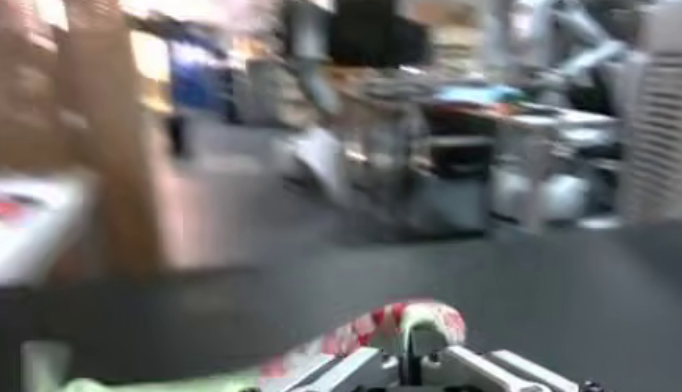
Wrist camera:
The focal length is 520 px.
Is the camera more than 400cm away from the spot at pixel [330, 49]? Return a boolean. False
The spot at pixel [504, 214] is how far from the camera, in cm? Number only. 290
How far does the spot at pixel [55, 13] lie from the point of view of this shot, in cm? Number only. 117
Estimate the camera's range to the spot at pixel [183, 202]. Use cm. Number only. 365
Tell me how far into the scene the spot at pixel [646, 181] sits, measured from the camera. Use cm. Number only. 148
